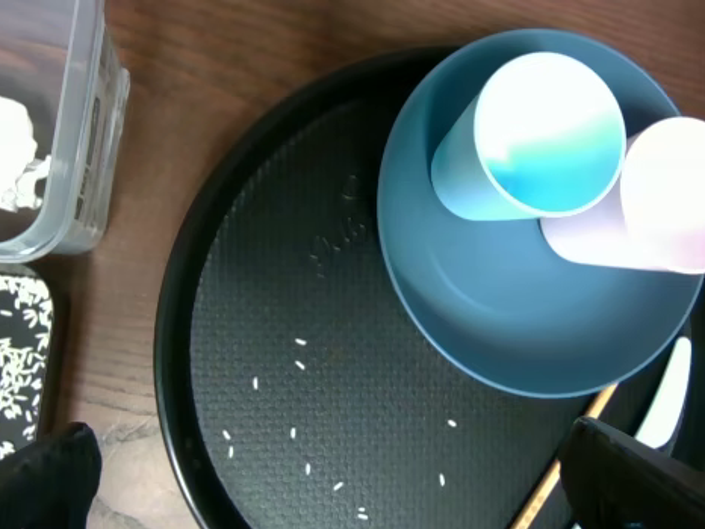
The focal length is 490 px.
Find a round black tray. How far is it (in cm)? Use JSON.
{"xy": [276, 278], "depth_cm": 28.4}
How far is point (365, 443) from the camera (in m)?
0.29
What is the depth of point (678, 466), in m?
0.08
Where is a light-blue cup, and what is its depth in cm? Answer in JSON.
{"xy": [528, 159], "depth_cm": 26.6}
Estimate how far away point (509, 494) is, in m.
0.30
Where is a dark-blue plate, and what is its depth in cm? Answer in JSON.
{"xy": [545, 324], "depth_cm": 30.4}
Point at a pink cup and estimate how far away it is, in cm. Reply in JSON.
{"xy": [669, 224], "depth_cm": 23.5}
